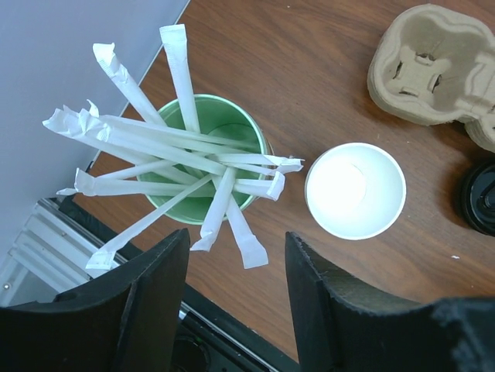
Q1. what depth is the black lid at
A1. 13.2 inches

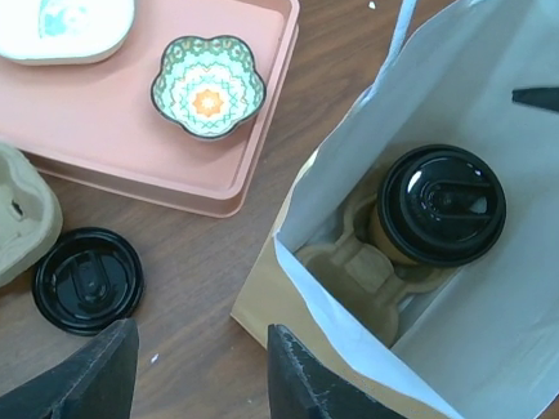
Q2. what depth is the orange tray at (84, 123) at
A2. 18.1 inches

